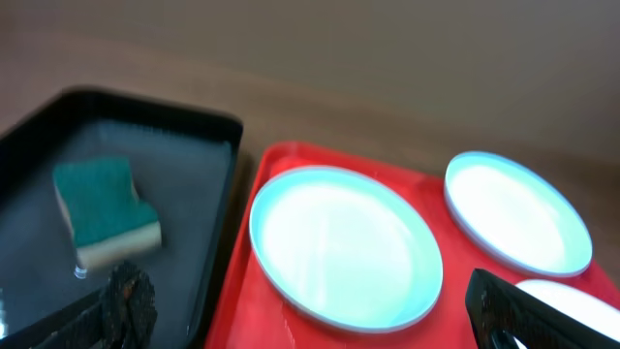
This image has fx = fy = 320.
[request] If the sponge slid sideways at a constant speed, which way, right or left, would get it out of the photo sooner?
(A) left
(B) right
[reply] (A)
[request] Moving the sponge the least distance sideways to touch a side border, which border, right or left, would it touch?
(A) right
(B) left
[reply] (B)
